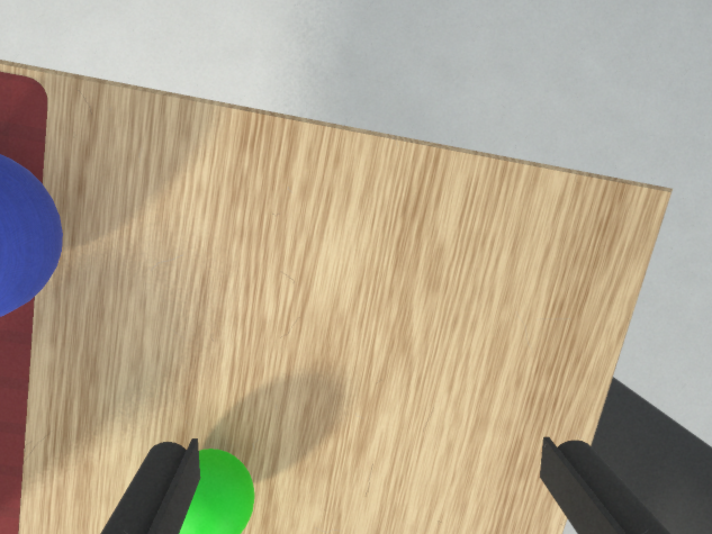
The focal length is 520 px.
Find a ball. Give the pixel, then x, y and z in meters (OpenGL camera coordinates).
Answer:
(219,497), at (-0.057, -0.097, -0.213)

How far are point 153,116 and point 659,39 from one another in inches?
37.05

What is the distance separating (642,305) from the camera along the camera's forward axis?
98.3cm

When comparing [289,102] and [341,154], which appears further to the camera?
[289,102]

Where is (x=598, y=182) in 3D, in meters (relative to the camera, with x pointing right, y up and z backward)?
(0.108, 0.038, -0.239)

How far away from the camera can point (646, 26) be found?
2.884 ft

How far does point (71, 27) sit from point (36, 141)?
735 mm

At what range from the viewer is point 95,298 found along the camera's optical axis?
0.746 feet

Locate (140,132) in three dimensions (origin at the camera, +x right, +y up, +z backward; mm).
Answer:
(-92, 58, -215)

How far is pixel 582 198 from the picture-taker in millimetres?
240

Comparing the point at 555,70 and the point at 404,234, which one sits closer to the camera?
the point at 404,234

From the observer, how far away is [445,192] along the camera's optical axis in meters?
0.233

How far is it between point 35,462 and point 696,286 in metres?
1.075

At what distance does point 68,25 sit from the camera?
78.8cm

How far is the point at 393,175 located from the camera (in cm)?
22.9

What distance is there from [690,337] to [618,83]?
48.8 centimetres

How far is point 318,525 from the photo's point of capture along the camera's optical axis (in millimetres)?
263
